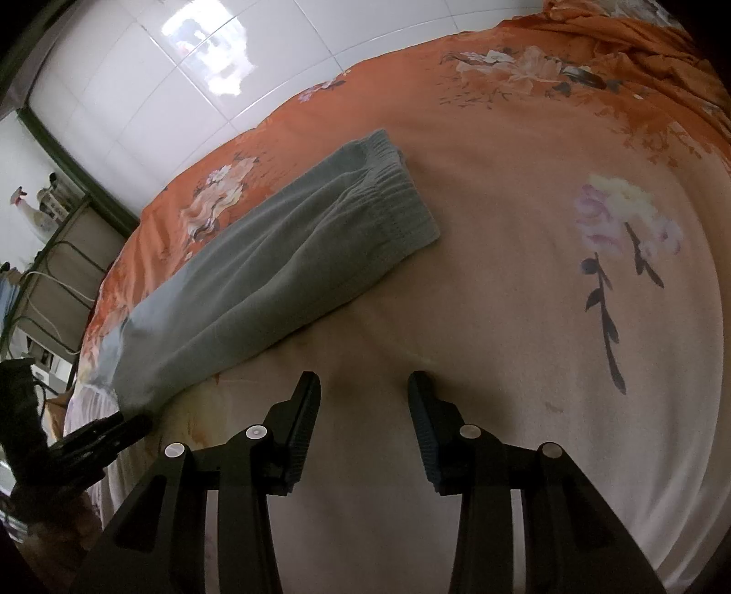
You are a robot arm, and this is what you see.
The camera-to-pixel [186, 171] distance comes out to 23 inches.
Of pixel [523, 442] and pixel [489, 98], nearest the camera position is pixel [523, 442].
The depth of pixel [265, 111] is 23 inches.
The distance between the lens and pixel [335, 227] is 5 inches.
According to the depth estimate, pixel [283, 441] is 3 inches from the camera.
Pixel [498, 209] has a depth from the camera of 5 inches.
